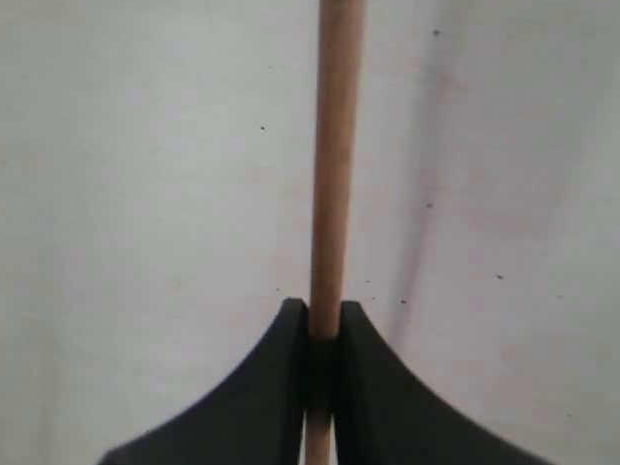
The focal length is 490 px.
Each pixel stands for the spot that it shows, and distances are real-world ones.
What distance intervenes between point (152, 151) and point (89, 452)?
186mm

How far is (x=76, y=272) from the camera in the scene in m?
0.255

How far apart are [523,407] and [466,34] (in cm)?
18.9

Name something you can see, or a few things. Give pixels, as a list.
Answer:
- chopsticks [333, 143]

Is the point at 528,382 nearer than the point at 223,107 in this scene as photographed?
No

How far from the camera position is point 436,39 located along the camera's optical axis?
0.684 ft

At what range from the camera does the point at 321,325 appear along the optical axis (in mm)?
102

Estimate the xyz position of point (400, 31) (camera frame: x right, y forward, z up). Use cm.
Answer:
(3.9, 20.8, 8.6)

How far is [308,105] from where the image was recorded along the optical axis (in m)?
0.220

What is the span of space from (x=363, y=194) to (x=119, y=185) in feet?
0.387

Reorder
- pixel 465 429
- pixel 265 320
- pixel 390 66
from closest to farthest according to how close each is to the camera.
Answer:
1. pixel 465 429
2. pixel 390 66
3. pixel 265 320

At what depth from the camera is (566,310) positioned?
24.4 cm

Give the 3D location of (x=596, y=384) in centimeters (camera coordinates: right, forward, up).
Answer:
(14.6, 25.6, -7.7)

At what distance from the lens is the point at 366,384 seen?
80 millimetres

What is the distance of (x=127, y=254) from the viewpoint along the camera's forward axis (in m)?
0.250

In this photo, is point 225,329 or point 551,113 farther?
point 225,329

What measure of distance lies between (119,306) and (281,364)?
0.654ft

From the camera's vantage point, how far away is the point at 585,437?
0.267 m
